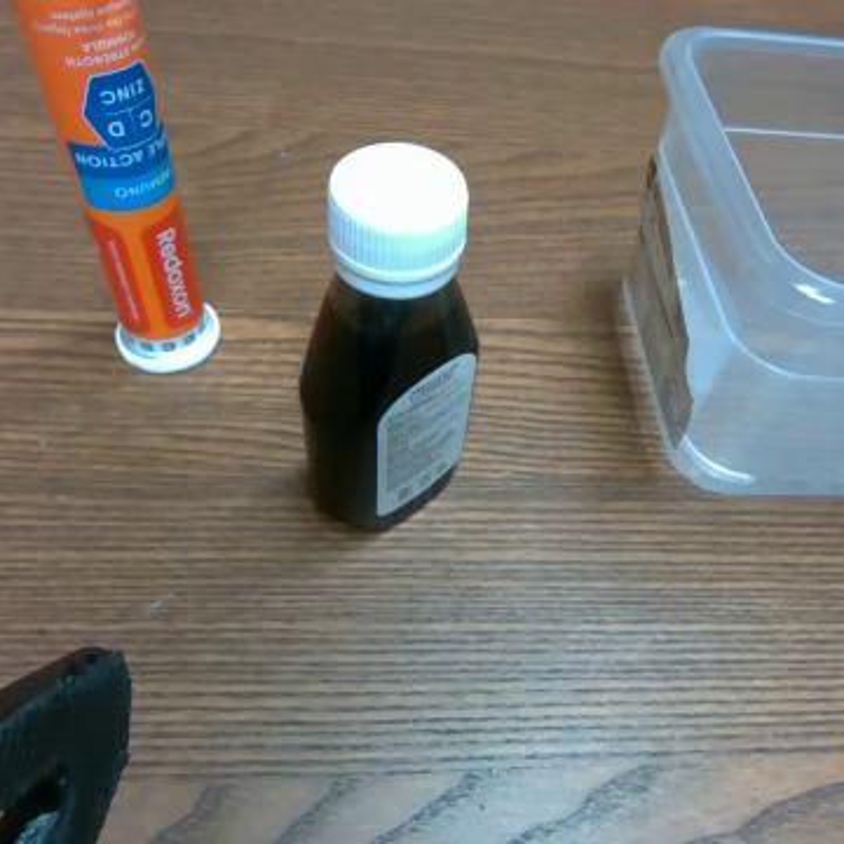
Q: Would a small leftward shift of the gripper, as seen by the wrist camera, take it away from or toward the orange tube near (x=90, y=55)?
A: toward
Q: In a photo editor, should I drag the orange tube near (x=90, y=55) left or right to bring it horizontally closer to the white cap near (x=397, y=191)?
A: right
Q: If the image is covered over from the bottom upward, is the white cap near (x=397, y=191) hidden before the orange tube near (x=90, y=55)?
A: yes
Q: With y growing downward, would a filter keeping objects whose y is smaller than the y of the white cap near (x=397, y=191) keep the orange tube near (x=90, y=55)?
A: yes
